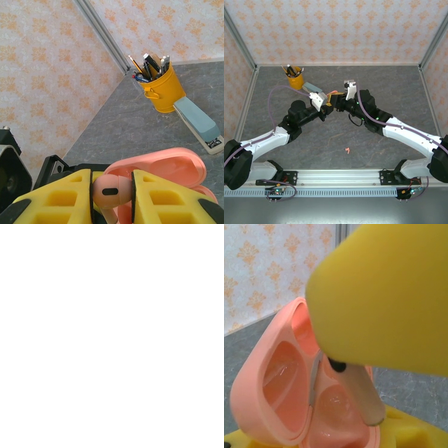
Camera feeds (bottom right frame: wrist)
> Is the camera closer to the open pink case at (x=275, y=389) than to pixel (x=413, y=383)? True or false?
True.
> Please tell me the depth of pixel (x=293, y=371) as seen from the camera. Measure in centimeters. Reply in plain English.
From the viewpoint of this photo, pixel (x=293, y=371) is 7 centimeters away.
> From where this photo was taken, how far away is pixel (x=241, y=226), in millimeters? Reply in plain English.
In this image, the depth of pixel (x=241, y=226) is roughly 526 millimeters.
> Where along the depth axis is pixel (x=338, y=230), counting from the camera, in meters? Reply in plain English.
Pixel (x=338, y=230) sits 0.77 meters from the camera.
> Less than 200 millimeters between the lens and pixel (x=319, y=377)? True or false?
True.
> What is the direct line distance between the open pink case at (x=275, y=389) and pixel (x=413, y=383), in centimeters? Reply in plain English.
The distance separating the open pink case at (x=275, y=389) and pixel (x=413, y=383) is roughly 41 centimeters.
